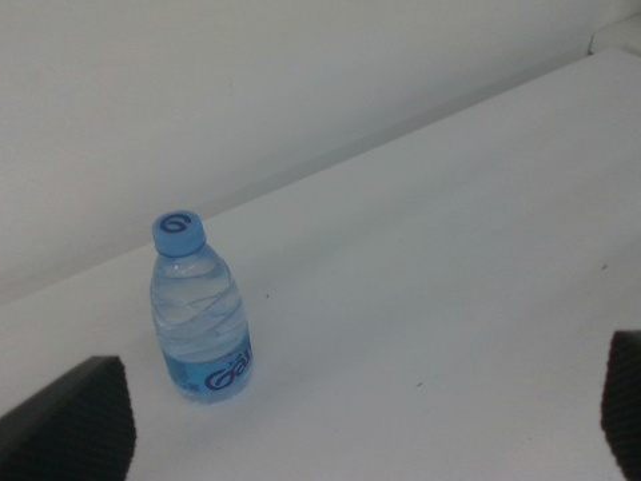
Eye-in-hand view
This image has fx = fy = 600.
Give me the depth of point (24, 362). Tell me briefly.
It's about 21.3 inches away.
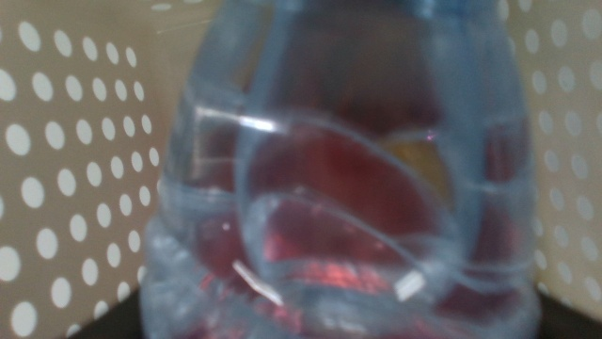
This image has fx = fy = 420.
Give me the depth of point (273, 234). Tell me briefly.
It's about 7.1 inches away.
